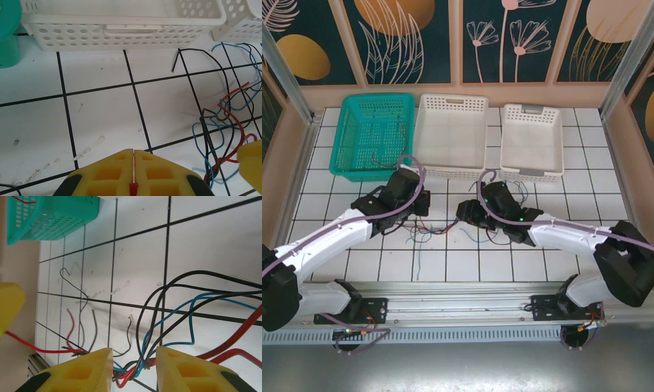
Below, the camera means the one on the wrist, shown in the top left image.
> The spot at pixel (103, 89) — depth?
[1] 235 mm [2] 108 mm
[1]
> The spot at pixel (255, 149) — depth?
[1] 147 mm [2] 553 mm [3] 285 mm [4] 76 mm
[1]
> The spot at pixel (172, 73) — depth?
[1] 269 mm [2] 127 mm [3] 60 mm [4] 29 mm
[1]
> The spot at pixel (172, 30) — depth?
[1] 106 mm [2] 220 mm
[2]
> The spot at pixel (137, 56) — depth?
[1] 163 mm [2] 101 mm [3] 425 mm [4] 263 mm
[4]
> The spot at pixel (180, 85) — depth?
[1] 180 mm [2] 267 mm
[2]
